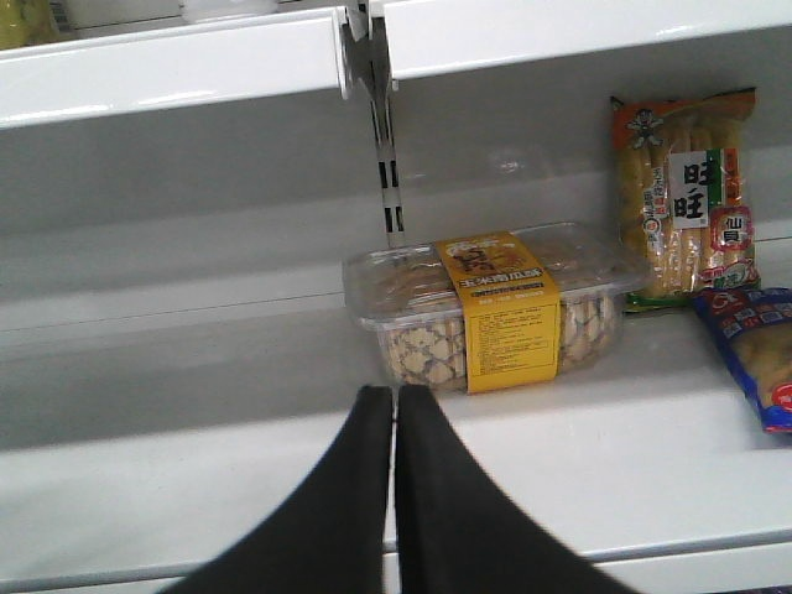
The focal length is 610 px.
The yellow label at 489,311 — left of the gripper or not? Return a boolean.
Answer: False
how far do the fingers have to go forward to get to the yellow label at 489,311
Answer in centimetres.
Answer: The approach depth from the fingertips to the yellow label at 489,311 is about 31.4 cm.
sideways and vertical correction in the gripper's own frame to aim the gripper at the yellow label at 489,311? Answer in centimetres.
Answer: Aligning the claw with the yellow label at 489,311 in the tool frame takes 7.1 cm right and 11.6 cm down.
